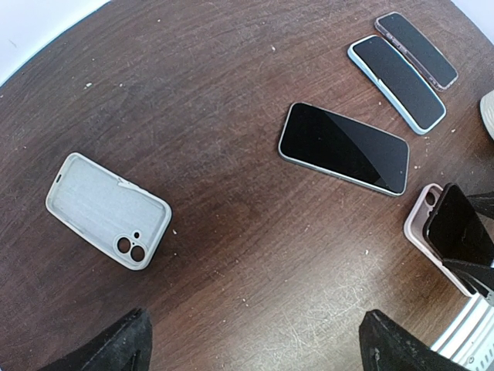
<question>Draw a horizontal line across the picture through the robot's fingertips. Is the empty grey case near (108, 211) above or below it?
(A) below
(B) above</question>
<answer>(B) above</answer>
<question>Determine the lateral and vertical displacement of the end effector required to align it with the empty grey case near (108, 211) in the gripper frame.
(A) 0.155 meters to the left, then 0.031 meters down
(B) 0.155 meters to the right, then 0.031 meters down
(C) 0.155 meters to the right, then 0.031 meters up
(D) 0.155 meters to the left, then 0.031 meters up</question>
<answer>(A) 0.155 meters to the left, then 0.031 meters down</answer>
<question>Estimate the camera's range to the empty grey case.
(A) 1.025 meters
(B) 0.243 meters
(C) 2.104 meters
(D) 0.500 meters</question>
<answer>(B) 0.243 meters</answer>
